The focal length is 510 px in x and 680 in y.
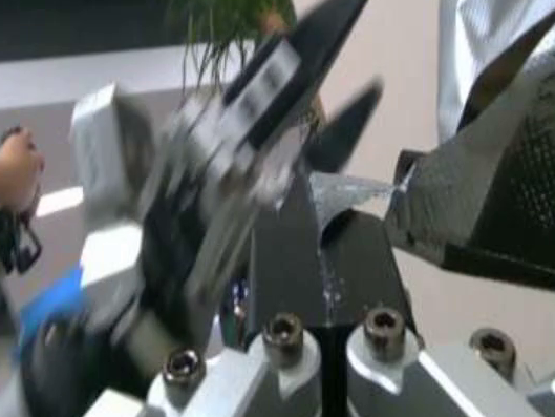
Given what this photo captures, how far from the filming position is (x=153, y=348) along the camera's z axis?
236 millimetres

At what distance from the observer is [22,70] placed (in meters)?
3.268

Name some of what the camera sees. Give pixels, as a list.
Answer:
- thin glossy trash bag [503, 173]

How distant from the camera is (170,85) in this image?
3.457 meters

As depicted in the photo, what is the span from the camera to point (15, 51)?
3379 millimetres

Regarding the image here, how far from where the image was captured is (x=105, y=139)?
240 mm
